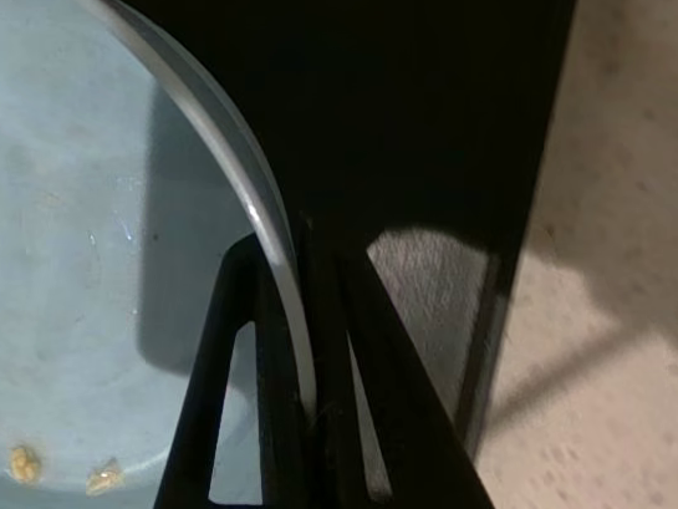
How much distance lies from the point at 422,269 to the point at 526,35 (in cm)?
6.0

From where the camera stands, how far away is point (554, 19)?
18.8 centimetres

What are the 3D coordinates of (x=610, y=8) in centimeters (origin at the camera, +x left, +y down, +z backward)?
(-5.9, -5.5, -19.0)

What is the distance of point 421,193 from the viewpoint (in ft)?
0.661

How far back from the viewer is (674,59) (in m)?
0.193

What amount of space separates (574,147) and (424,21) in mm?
47

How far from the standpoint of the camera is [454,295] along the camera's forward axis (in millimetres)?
208

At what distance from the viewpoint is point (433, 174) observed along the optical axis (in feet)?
0.656

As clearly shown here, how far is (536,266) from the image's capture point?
0.687 ft

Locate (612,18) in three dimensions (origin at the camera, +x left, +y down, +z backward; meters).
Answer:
(-0.060, -0.053, -0.191)

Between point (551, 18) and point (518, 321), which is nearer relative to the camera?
point (551, 18)

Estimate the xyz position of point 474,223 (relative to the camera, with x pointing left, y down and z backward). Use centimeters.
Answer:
(-3.2, -0.7, -20.2)

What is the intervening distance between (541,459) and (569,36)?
0.110 metres

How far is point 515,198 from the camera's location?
20.0cm

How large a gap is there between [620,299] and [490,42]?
0.072 m

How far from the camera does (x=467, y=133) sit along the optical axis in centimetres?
19.7

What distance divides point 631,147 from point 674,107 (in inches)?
0.49

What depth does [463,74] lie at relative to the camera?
0.632 ft
